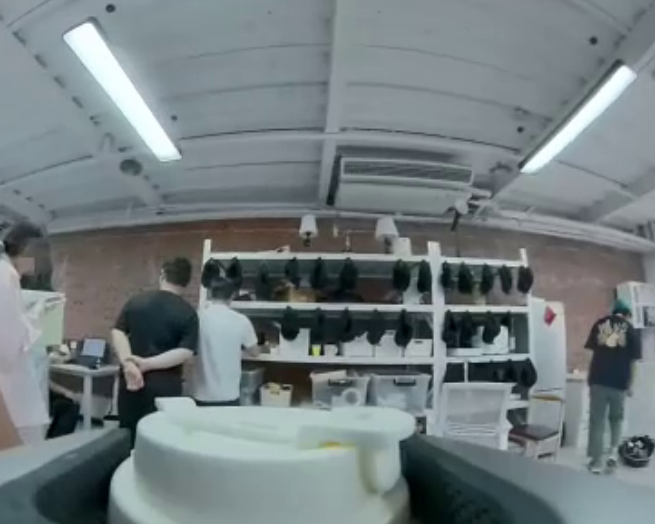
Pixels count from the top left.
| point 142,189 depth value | 276 cm |
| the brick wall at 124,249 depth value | 295 cm |
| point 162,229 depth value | 307 cm |
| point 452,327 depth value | 231 cm |
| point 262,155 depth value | 269 cm |
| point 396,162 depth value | 251 cm |
